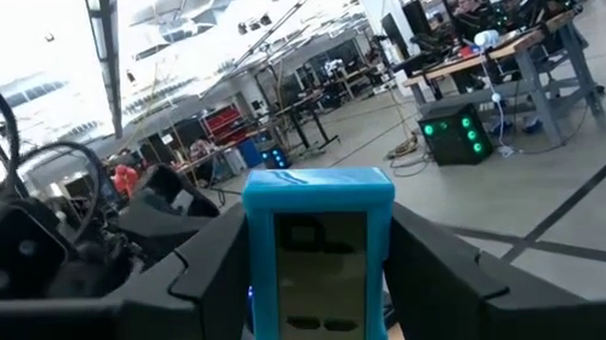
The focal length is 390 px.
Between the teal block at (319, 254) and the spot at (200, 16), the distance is 18.1 feet.
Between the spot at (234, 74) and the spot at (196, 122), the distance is 2.8 feet.
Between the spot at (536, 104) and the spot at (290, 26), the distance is 11.3 feet.
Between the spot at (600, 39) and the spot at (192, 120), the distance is 17.1 feet.
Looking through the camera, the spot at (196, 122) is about 17.7 feet away.
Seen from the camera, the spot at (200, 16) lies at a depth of 16.6 feet.
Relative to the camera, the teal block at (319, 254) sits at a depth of 0.3 feet.
